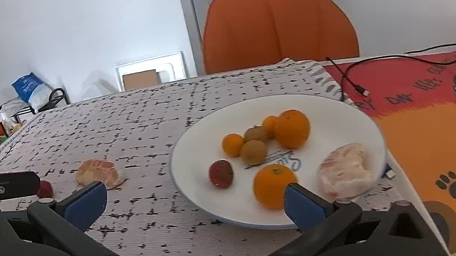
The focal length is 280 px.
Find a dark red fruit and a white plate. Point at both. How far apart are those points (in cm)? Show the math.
Dark red fruit: at (219, 171), depth ~ 25.1 cm
White plate: at (339, 125), depth ~ 27.1 cm
Gap across the image ~ 14.0 cm
Depth gap = 27.1 - 25.1 = 2.0 cm
Total distance = sqrt(gap across the image**2 + depth gap**2) = sqrt(14.0**2 + 2.0**2) = 14.1 cm
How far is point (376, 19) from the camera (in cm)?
94.3
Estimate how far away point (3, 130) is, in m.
1.986
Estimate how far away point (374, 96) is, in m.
0.364
